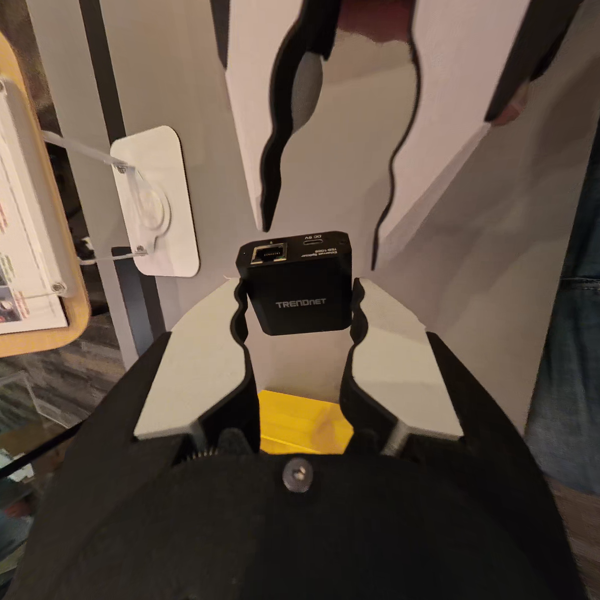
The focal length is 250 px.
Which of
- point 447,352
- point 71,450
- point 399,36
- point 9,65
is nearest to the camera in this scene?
point 71,450

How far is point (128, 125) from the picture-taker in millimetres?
405

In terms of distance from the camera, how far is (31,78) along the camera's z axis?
1529 millimetres

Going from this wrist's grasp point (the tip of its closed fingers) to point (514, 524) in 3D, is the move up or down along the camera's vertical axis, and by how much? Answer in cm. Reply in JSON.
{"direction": "down", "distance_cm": 5.1}

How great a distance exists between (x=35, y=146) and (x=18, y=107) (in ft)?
0.107

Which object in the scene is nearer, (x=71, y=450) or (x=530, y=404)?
(x=71, y=450)

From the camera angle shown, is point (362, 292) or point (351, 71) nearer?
point (362, 292)

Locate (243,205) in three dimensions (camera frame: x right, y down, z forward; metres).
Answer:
(-0.080, -0.134, 0.357)

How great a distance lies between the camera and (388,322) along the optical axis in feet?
0.308

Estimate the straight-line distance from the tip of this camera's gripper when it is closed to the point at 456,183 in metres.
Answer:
0.214

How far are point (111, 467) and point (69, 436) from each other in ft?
6.459

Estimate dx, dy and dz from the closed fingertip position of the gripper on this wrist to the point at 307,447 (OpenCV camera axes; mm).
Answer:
(8, 178, 144)

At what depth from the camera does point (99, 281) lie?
71.17 inches

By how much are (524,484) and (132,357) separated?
708mm

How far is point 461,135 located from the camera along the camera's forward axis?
7.5cm

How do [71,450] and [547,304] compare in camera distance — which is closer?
[71,450]

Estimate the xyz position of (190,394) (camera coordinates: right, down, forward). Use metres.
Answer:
(-0.030, 0.026, 0.068)

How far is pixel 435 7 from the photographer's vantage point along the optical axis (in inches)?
2.50

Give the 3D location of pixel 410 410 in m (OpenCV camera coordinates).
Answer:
(0.028, 0.028, 0.064)

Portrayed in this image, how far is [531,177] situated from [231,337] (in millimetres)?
295

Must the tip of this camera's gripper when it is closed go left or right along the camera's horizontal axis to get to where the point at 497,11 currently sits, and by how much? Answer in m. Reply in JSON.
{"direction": "right", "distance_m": 0.047}

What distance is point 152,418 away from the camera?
6.3 cm

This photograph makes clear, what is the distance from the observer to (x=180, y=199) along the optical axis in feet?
1.302

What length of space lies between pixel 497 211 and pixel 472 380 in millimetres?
244

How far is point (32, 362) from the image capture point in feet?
9.307

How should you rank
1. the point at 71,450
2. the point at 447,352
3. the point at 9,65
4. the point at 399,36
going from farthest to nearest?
the point at 9,65
the point at 399,36
the point at 447,352
the point at 71,450

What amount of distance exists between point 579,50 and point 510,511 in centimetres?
32.6
